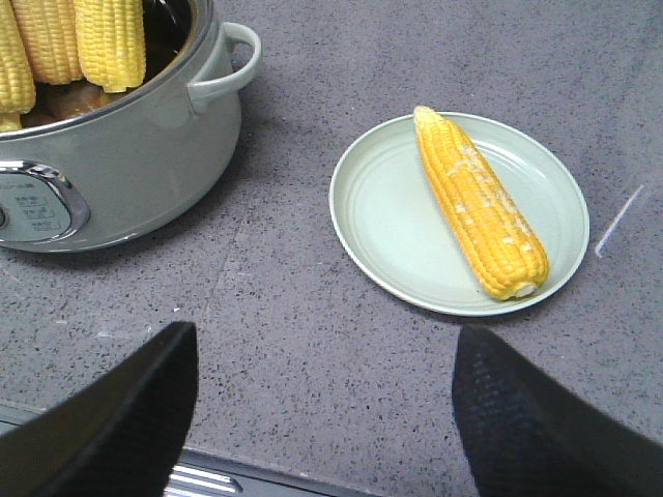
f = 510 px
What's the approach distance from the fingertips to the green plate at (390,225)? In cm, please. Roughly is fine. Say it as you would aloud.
Twenty-eight centimetres.
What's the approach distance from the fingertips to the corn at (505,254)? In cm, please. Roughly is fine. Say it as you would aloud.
Twenty-one centimetres.
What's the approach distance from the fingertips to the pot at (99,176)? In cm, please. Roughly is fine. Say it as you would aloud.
Twenty-one centimetres.
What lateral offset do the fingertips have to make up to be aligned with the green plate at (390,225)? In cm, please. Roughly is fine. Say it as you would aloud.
Right five centimetres.
